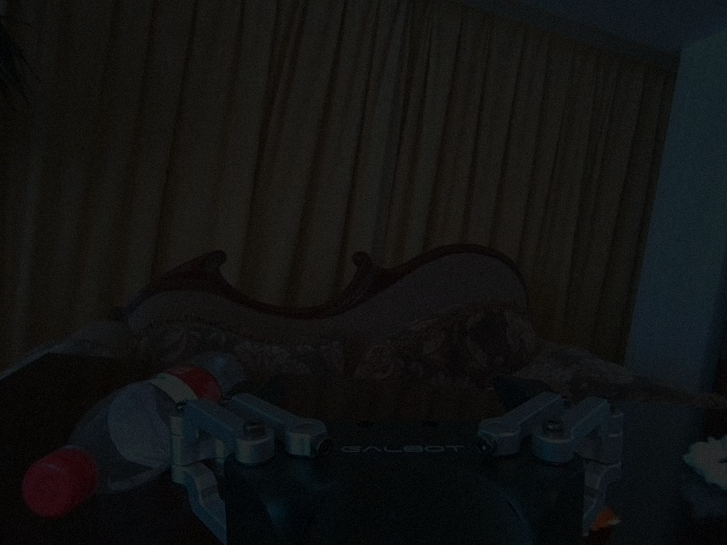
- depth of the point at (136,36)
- 200 centimetres
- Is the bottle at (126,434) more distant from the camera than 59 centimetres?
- no
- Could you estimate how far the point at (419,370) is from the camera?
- 158 centimetres
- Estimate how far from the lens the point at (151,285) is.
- 163 centimetres
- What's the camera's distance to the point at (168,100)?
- 206 centimetres
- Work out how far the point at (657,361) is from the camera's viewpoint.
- 217 centimetres
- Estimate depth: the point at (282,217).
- 225 centimetres
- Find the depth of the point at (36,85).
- 192 centimetres
